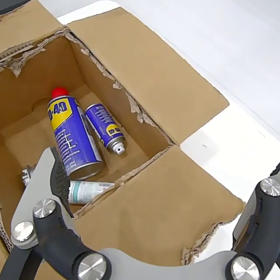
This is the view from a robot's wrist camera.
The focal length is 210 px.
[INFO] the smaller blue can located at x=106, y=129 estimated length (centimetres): 11.9
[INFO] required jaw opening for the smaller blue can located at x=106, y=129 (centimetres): 4.4
